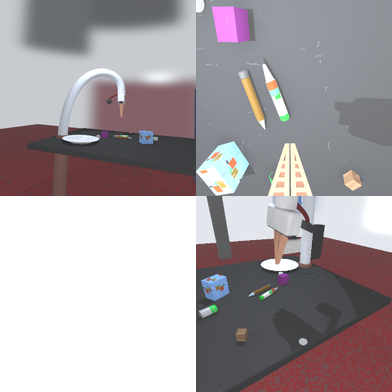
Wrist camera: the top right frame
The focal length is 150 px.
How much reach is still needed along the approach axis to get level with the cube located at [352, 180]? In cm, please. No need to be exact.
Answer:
11cm
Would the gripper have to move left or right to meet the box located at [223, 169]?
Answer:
left
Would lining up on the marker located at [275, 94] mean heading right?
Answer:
no
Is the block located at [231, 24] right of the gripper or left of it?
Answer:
left
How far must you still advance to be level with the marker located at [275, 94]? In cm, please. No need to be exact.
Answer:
14cm
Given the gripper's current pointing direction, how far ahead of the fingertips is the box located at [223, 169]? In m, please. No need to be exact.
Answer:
0.12m
